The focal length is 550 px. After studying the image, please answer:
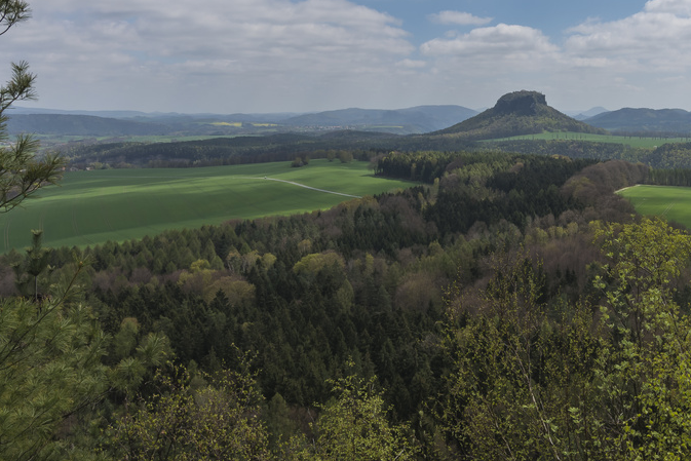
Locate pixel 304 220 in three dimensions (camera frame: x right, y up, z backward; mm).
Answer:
(-3580, 2410, -82382)

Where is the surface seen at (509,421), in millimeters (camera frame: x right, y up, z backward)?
(5261, -5491, -17102)

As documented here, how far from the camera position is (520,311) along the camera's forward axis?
18019 mm

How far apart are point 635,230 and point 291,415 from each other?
26902mm

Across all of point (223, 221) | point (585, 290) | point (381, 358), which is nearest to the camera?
point (585, 290)

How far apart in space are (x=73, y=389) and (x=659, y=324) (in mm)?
9900

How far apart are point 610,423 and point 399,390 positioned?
23.6 m

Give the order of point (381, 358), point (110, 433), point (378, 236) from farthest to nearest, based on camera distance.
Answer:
point (378, 236) > point (381, 358) > point (110, 433)

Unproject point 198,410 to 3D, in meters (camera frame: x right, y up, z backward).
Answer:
(-3.84, -5.21, -20.77)

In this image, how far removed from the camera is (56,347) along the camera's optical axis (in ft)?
32.1

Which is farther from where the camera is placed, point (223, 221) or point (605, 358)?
point (223, 221)

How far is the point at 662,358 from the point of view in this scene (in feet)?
29.4

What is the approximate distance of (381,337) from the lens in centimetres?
4394

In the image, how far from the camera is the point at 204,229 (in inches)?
3098

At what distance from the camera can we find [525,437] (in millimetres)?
16997

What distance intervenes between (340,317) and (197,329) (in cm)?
1016

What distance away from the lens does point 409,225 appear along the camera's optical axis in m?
79.2

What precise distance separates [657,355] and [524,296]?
31.3ft

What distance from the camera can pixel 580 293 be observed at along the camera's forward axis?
30.9 m

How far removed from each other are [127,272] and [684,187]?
66247mm

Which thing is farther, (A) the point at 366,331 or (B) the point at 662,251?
(A) the point at 366,331

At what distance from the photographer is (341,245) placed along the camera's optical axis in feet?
240
